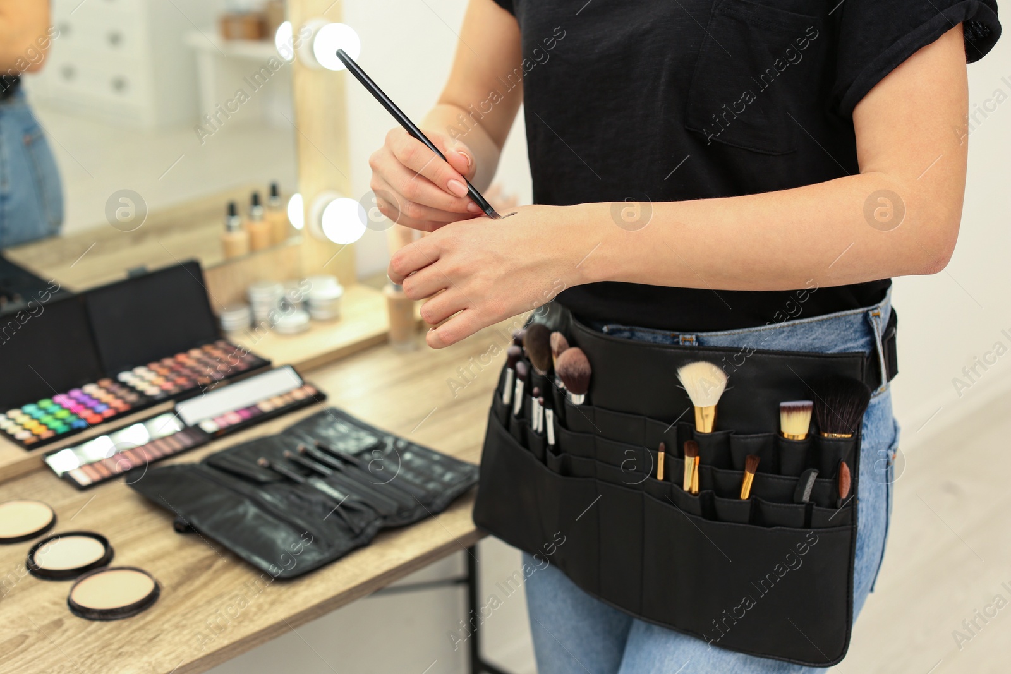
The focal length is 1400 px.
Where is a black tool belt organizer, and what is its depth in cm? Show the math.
Pixel: (671, 527)
Opposite edges: (490, 415), (850, 567)
Span in the image = sqrt((850 - 490)^2 + (567 - 415)^2) = 391 px
Actual span ≈ 30.9 cm
Depth = focal length * actual span / span in the image = 1400 * 30.9 / 391 = 110.6 cm
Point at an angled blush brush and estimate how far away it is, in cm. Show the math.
Pixel: (702, 390)
Opposite edges: (700, 361), (709, 431)
Span in the image = sqrt((709 - 700)^2 + (431 - 361)^2) = 71 px
Actual span ≈ 5.5 cm
Depth = focal length * actual span / span in the image = 1400 * 5.5 / 71 = 108.5 cm
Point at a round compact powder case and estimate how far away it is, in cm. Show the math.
Pixel: (112, 593)
Opposite edges: (67, 601), (159, 586)
Span in the image = sqrt((159 - 67)^2 + (601 - 586)^2) = 93 px
Actual span ≈ 7.9 cm
Depth = focal length * actual span / span in the image = 1400 * 7.9 / 93 = 118.9 cm
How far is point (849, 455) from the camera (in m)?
1.073
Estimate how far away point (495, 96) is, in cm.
124.4
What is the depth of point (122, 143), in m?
1.494
